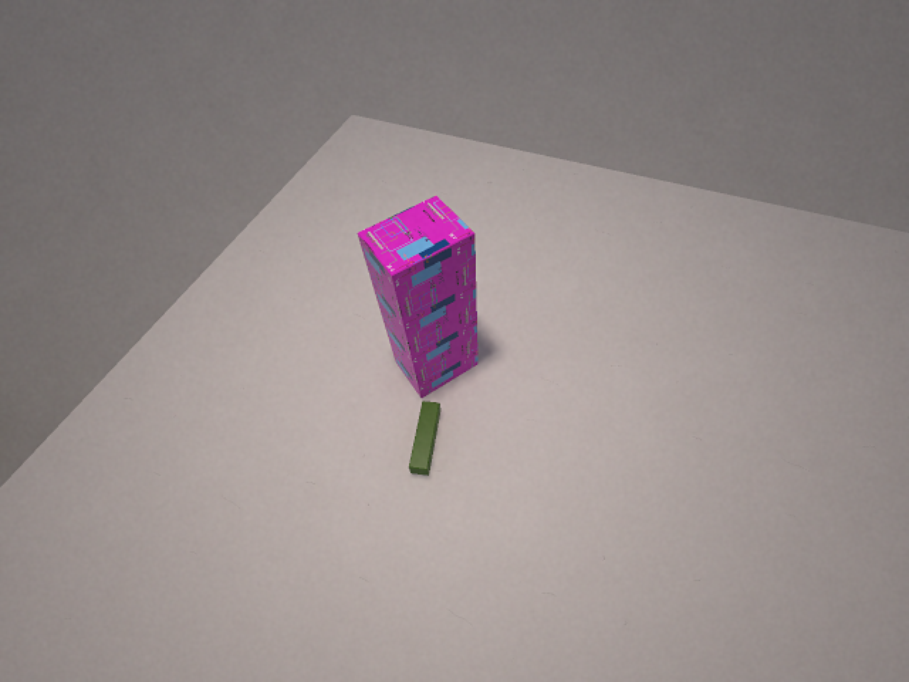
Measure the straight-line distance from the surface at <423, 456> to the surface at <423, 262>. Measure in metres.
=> 0.19
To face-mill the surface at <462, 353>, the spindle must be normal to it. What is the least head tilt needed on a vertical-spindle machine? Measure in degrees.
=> 90
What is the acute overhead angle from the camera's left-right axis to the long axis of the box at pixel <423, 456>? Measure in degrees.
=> 81
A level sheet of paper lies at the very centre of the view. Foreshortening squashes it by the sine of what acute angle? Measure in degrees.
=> 56
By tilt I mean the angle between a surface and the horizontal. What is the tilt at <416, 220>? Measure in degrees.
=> 0
